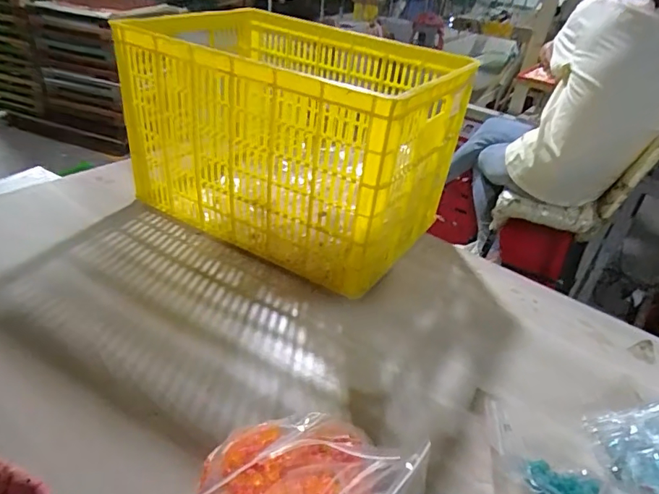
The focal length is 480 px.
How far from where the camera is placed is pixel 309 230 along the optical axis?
3.039 ft

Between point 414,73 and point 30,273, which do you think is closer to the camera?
point 30,273

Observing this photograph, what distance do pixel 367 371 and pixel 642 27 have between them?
3.723 feet

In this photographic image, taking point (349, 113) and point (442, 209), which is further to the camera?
point (442, 209)

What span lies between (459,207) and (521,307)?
3.438 feet

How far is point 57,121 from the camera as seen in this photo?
220.6cm

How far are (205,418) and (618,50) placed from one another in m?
1.331

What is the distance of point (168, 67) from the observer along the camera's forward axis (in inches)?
34.09

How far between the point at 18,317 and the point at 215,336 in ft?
1.064

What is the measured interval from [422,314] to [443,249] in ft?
0.886

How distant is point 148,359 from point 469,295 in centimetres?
63.2

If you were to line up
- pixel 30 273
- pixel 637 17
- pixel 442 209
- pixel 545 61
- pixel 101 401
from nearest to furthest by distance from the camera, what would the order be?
pixel 101 401 → pixel 30 273 → pixel 637 17 → pixel 545 61 → pixel 442 209

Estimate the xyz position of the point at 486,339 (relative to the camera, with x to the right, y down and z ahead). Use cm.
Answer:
(29.3, 17.4, 88.8)

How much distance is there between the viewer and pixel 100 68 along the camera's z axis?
205.4 cm

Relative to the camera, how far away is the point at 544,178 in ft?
4.609

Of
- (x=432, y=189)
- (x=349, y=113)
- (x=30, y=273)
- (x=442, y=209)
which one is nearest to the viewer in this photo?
(x=349, y=113)

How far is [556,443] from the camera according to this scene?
2.326ft

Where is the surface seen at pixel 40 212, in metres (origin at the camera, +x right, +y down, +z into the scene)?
(-0.626, -0.074, 1.035)

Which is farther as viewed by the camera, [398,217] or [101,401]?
[398,217]

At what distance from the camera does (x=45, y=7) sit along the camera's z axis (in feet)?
6.403

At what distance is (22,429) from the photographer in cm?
61.6

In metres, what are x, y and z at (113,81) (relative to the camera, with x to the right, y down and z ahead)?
(-0.915, -0.697, 2.044)

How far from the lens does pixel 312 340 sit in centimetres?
83.6
